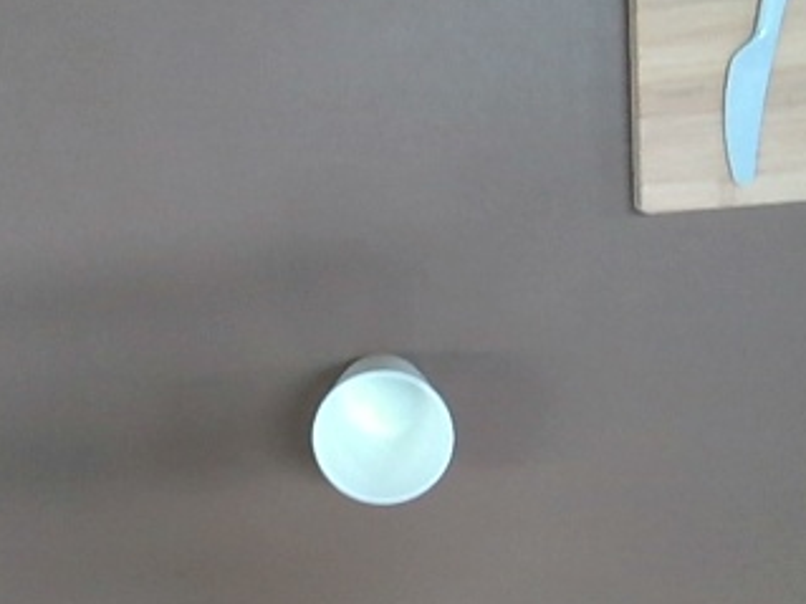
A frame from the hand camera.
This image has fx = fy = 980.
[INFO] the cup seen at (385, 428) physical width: 78mm
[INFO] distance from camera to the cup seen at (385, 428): 563mm
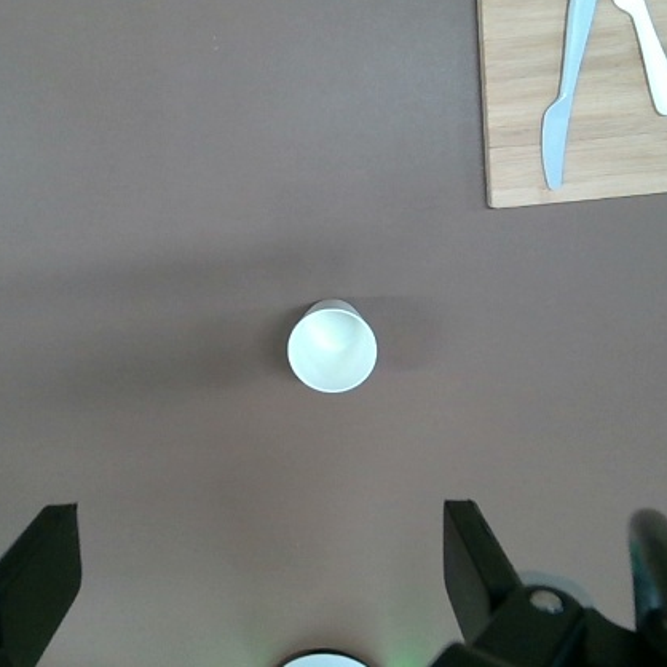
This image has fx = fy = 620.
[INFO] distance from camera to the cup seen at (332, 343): 563mm
